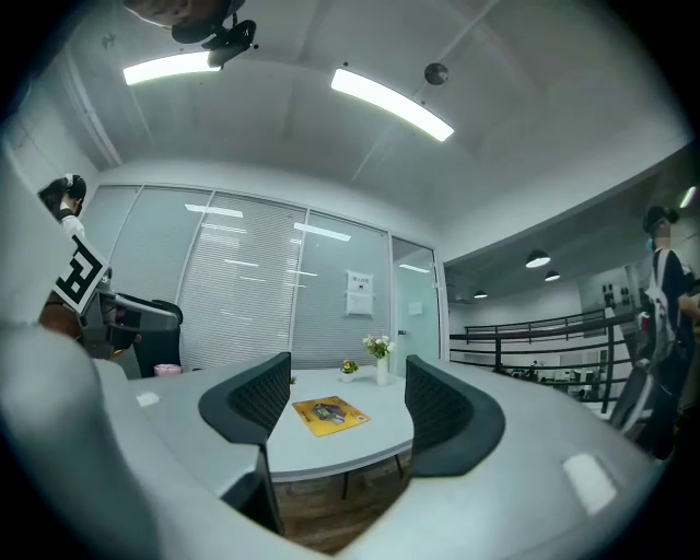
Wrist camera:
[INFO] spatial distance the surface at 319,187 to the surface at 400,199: 1.29 metres
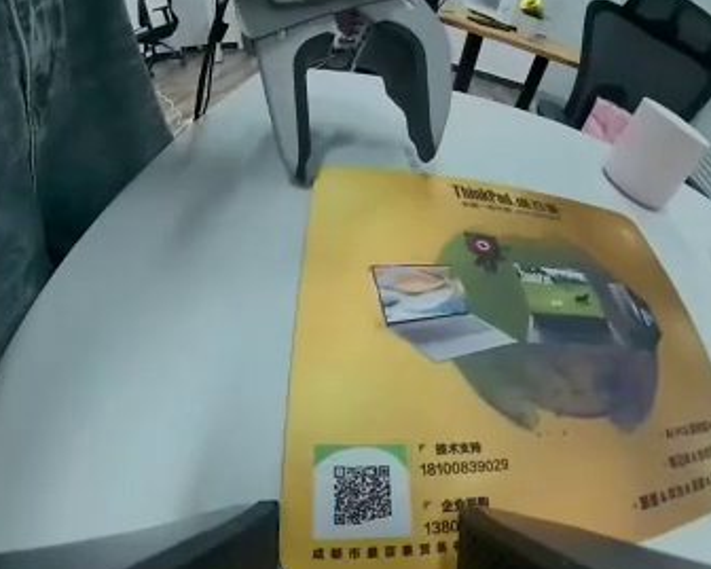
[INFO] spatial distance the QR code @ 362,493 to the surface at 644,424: 0.15 metres
